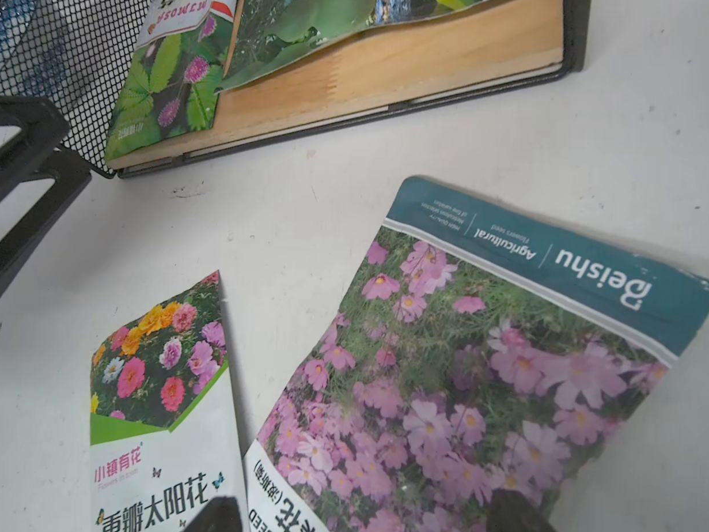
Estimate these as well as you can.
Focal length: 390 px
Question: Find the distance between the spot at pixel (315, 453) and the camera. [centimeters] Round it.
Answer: 14 centimetres

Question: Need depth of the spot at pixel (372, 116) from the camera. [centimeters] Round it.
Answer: 19 centimetres

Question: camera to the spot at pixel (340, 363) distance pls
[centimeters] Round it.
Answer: 15 centimetres

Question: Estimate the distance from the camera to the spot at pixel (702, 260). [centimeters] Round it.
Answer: 13 centimetres

